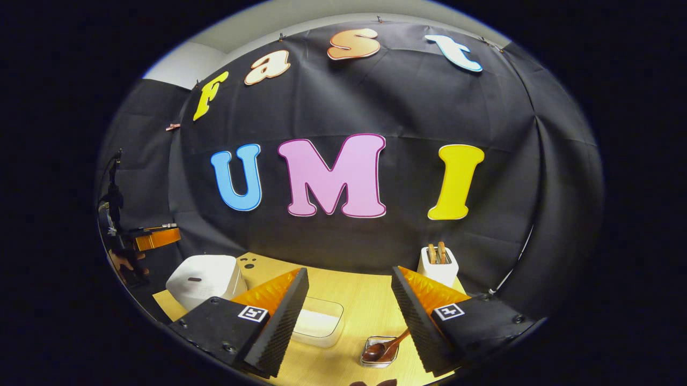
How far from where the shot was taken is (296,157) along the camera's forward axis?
0.538 meters

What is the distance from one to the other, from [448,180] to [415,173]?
0.116m

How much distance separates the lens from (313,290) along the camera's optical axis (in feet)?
1.861

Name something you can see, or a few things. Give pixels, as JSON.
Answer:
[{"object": "shiny metal-looking holder", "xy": [373, 364]}]

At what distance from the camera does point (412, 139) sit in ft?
1.511

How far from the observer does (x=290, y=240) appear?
698 mm

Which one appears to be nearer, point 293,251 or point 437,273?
point 437,273

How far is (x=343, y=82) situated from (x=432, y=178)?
45.8cm

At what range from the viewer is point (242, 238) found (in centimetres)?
75.0

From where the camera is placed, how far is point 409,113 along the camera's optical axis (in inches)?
17.07

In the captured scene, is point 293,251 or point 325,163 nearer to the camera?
point 325,163

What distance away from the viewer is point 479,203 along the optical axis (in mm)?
471

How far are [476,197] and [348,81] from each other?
0.622m

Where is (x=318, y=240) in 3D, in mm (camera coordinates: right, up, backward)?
(-106, -193, -662)

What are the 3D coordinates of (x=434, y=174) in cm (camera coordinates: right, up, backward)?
(28.2, 8.5, -48.2)

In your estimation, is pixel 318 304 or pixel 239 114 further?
pixel 239 114

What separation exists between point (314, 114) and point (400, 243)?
0.588 meters

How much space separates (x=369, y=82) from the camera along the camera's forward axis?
42.5 centimetres
